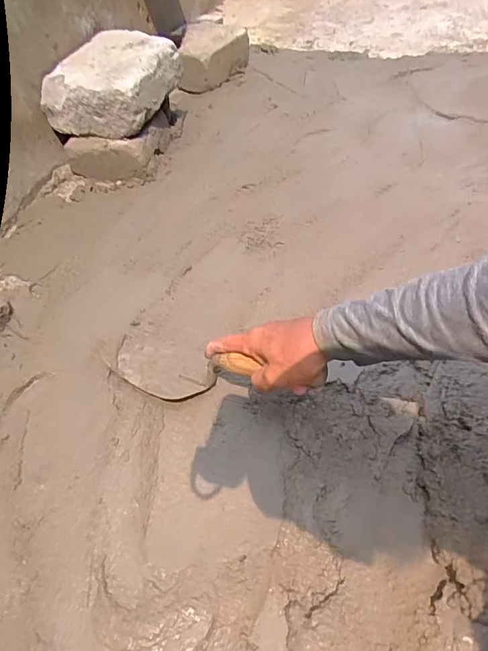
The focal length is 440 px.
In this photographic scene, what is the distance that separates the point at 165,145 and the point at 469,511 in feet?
2.861

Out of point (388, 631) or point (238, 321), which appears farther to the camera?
point (238, 321)

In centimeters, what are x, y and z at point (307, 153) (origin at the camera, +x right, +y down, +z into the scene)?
(13.7, -37.1, 95.3)

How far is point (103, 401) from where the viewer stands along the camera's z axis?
21.25 inches

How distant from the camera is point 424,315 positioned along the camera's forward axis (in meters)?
0.352

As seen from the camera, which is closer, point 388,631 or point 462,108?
point 388,631

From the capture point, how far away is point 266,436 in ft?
1.665

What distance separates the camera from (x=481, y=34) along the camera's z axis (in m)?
1.445

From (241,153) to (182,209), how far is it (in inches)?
8.32

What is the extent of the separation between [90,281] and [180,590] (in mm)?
465

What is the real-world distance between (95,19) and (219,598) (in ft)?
3.914

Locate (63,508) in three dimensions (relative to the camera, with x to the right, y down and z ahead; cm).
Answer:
(-18.7, 18.9, 45.8)

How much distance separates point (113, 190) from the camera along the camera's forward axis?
2.886 feet

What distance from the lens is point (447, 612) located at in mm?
394

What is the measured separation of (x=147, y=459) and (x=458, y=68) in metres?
1.332

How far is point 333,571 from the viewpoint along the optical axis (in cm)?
42.5

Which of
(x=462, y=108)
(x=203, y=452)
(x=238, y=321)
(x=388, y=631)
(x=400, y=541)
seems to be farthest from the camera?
(x=462, y=108)

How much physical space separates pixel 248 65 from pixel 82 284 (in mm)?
977

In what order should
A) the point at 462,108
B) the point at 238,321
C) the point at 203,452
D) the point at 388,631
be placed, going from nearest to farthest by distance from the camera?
the point at 388,631 < the point at 203,452 < the point at 238,321 < the point at 462,108

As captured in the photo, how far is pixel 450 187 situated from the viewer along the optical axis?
0.824 metres

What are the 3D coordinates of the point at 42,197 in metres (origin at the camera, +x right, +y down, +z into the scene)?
(-0.401, -0.255, 0.879)

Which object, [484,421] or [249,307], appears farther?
[249,307]

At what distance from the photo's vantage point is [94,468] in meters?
0.484
